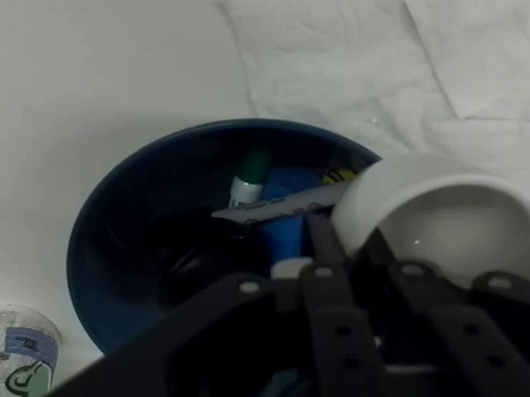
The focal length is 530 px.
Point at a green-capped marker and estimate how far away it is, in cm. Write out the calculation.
Location: (246, 182)
Edge pixels: (240, 205), (259, 148)
Size in the image = sqrt((259 - 240)**2 + (205 - 148)**2) = 60 px
Real size ~ 3.2 cm
Distance from the camera = focal length * real size / size in the image = 530 * 3.2 / 60 = 28.3 cm
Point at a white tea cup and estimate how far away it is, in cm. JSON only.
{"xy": [454, 227], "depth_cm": 19.3}
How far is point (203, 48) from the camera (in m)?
0.26
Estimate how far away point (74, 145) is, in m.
0.28
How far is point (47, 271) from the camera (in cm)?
32.7
